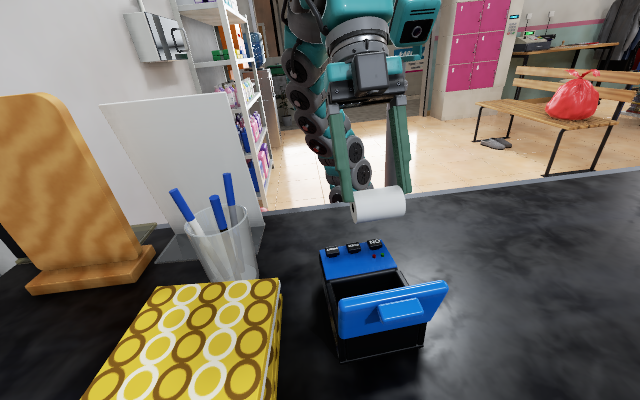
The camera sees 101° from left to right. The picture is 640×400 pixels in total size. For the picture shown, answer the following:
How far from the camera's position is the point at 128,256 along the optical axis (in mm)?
384

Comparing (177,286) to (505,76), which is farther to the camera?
(505,76)

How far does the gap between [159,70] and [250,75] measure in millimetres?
2069

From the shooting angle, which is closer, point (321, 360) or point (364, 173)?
point (321, 360)

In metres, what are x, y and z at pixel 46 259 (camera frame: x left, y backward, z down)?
(0.386, -0.374, 0.084)

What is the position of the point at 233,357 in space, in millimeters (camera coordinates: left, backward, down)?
(72, -221, 132)

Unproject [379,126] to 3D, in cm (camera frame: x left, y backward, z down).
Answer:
(-94.0, -418.4, -116.1)

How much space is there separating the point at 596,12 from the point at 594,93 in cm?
345.2

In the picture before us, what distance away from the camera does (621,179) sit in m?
0.499

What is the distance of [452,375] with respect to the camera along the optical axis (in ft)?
0.772

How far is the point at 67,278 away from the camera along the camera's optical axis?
0.366m

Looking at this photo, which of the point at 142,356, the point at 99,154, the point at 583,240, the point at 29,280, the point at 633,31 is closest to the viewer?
the point at 142,356

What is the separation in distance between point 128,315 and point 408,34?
756 millimetres

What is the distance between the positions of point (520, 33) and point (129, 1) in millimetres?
5082

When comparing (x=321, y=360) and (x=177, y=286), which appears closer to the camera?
(x=321, y=360)

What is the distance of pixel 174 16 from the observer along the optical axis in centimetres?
155.8

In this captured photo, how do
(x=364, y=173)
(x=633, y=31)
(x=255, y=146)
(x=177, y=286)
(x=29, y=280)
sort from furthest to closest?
1. (x=633, y=31)
2. (x=255, y=146)
3. (x=364, y=173)
4. (x=29, y=280)
5. (x=177, y=286)

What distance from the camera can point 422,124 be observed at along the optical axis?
4.060 meters

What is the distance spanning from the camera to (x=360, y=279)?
0.945 ft

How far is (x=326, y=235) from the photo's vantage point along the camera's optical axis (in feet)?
1.413

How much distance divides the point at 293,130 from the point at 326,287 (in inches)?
172.72

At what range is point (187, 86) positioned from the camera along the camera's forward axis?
1.639 m

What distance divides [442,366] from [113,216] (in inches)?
16.60
